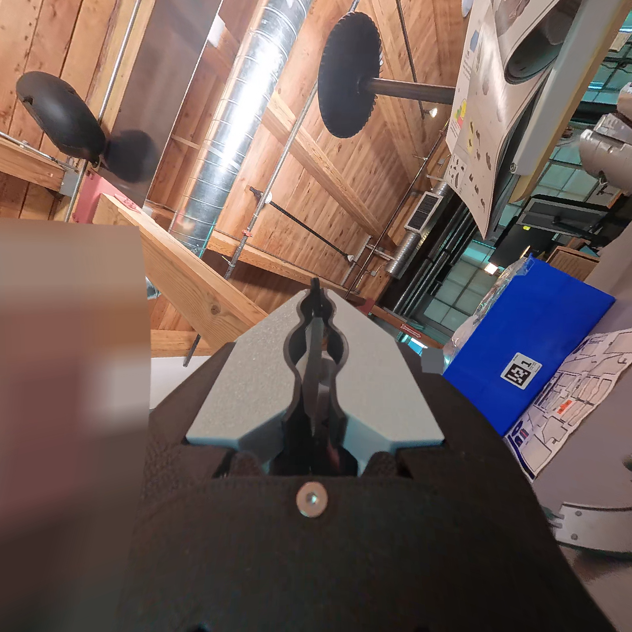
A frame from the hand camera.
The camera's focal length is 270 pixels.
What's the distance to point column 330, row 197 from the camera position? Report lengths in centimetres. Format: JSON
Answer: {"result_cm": 375}
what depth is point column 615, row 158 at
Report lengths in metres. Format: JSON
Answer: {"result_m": 0.15}
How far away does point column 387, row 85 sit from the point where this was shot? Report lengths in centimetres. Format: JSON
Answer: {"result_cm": 106}
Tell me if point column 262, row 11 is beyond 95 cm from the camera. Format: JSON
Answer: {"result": true}
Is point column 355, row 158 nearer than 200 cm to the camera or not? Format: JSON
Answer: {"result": false}
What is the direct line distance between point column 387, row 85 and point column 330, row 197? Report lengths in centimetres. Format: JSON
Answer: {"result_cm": 280}
